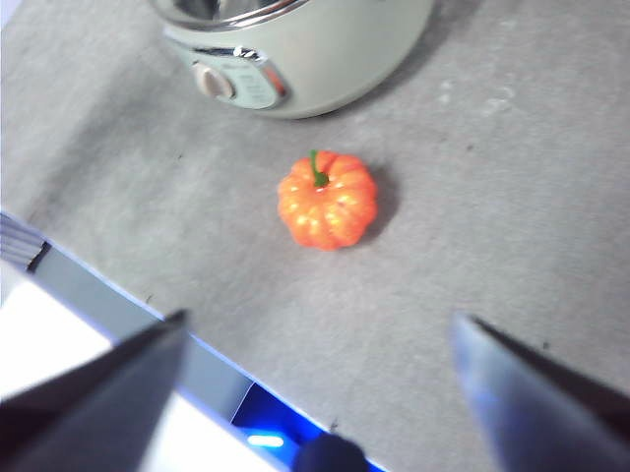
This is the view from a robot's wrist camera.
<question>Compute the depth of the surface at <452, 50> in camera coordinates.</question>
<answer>0.410 m</answer>
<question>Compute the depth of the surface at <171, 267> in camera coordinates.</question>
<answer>0.436 m</answer>
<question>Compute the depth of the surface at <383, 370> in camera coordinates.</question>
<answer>0.336 m</answer>
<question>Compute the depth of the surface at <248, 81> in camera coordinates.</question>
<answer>0.367 m</answer>
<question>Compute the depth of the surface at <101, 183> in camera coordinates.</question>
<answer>0.509 m</answer>
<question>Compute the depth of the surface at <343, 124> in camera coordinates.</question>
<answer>0.425 m</answer>
